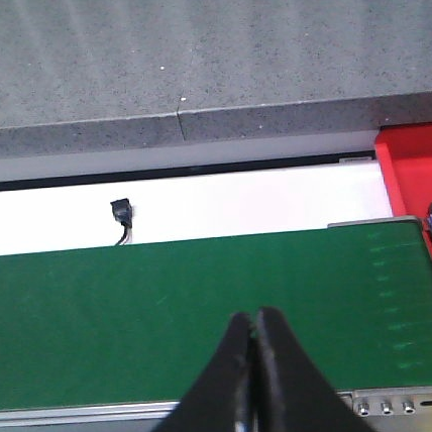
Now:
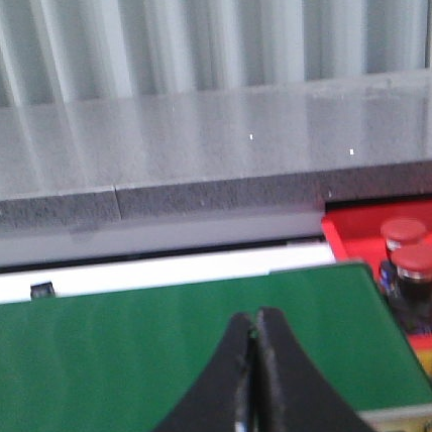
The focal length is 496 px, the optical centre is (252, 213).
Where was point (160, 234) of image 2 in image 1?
[219, 148]
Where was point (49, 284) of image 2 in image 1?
[126, 200]
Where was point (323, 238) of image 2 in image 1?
[375, 158]
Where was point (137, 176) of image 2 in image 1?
[196, 95]
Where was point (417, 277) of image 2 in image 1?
out of view
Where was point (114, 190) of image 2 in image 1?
[177, 114]
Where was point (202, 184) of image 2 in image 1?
[260, 109]
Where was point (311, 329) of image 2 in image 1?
[364, 294]
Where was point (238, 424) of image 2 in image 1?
on the gripper
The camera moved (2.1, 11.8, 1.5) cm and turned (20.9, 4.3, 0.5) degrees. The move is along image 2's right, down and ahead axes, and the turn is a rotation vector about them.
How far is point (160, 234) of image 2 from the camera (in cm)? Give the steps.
Match in image 1: (219, 148)
Lens distortion: small
With the camera's turn undone = (219, 148) rotated by (-20.9, -4.3, -0.5) degrees = (180, 332)
Parallax in y = 332 - 234 = 98 px
Pixels from centre = 332 - 213 = 119 px
Depth = (focal length * move down - pixels from centre * move ahead) / parallax = (496 * 11.8 - 119 * 1.5) / 98 = (5852.8 - 178.5) / 98 = 5674.3 / 98 = 57.9 cm
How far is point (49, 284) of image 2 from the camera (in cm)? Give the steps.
Match in image 1: (126, 200)
Lens distortion: small
With the camera's turn undone = (126, 200) rotated by (-20.9, -4.3, -0.5) degrees = (77, 391)
Parallax in y = 391 - 284 = 107 px
Pixels from centre = 391 - 213 = 178 px
Depth = (focal length * move down - pixels from centre * move ahead) / parallax = (496 * 11.8 - 178 * 1.5) / 107 = (5852.8 - 267) / 107 = 5585.8 / 107 = 52.2 cm
